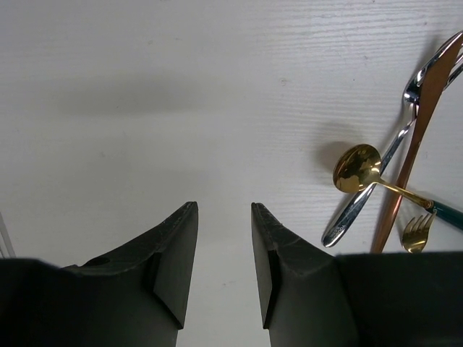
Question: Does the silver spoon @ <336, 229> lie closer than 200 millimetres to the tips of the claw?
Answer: yes

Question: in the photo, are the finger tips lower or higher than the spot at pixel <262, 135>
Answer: lower

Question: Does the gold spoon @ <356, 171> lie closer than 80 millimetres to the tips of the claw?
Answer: no

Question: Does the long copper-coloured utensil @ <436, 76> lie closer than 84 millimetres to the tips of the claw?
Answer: no

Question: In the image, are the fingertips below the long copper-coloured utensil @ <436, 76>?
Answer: yes

